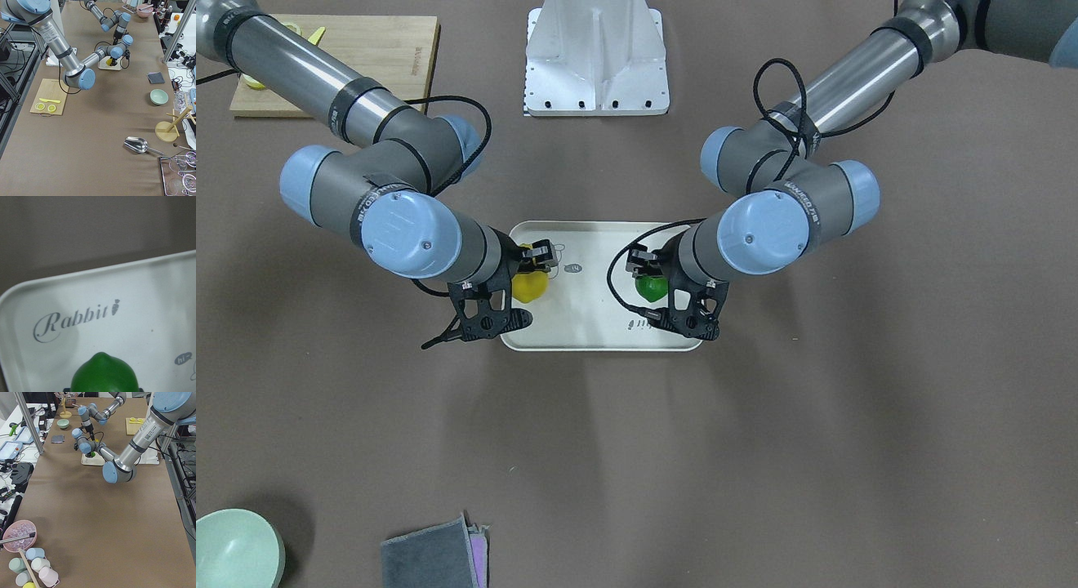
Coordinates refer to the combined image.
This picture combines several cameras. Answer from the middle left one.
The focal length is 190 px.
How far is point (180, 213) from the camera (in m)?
0.20
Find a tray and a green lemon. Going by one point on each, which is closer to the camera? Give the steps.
Tray: pixel (142, 301), depth ≈ 20.5 cm
Green lemon: pixel (104, 373), depth ≈ 12.0 cm
Depths: 12.0 < 20.5
Closer to the camera: green lemon
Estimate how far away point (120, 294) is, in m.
0.19
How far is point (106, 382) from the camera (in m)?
0.12
